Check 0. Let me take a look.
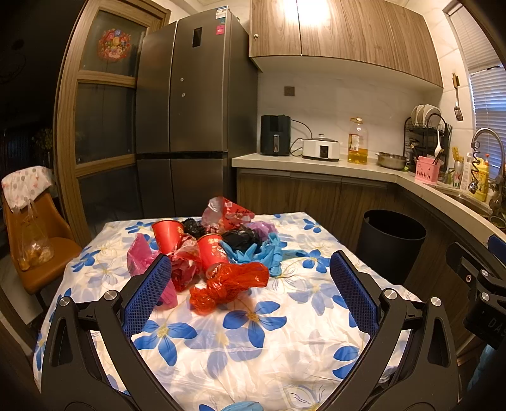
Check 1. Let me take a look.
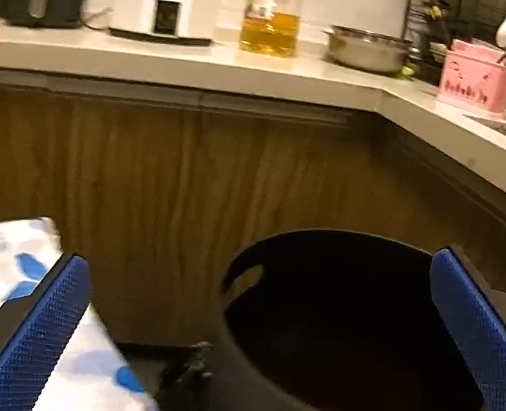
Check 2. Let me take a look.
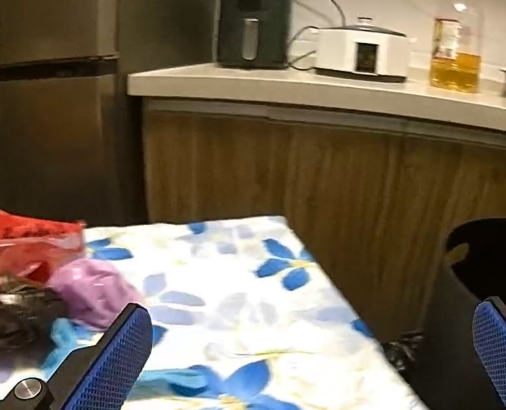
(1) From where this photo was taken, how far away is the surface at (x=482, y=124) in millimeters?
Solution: Looks like 717 mm.
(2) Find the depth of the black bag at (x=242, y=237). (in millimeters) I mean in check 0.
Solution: Somewhere near 429 mm.
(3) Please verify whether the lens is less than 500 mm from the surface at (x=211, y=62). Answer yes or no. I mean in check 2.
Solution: No.
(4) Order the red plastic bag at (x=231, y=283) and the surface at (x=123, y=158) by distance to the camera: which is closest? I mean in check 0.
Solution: Pretty sure it's the red plastic bag at (x=231, y=283).
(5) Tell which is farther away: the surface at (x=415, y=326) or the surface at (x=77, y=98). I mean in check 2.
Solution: The farther one is the surface at (x=415, y=326).
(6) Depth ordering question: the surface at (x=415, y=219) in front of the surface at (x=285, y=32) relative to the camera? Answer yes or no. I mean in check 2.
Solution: Yes.
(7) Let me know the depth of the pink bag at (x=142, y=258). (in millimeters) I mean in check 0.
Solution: I'd say 280 mm.
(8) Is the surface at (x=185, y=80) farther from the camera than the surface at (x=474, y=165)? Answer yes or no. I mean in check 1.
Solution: Yes.
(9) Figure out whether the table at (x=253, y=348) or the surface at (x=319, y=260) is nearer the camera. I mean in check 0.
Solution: Pretty sure it's the table at (x=253, y=348).
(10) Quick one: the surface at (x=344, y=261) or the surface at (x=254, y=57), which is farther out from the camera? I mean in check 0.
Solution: The farther one is the surface at (x=254, y=57).
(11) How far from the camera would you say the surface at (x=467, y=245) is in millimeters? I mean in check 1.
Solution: The surface at (x=467, y=245) sits about 545 mm away.
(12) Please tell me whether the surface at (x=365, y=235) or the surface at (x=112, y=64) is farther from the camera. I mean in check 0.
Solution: The more distant is the surface at (x=112, y=64).
